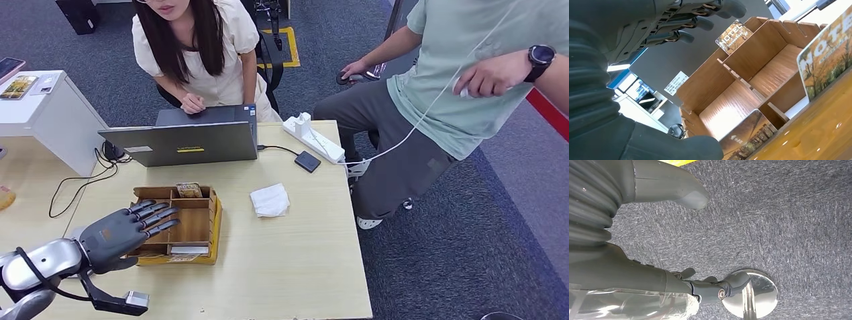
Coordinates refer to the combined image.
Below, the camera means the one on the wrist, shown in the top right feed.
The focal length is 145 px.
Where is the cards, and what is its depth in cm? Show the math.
Pixel: (734, 37)
Endpoints: (722, 48), (744, 26)
Apparent size = √((744 - 722)² + (48 - 26)²) = 31 px
Real size ≈ 5.2 cm
Distance = focal length × real size / apparent size = 145 × 5.2 / 31 = 24.3 cm
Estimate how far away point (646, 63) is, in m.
0.325
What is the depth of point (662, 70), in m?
0.341
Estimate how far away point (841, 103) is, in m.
0.110
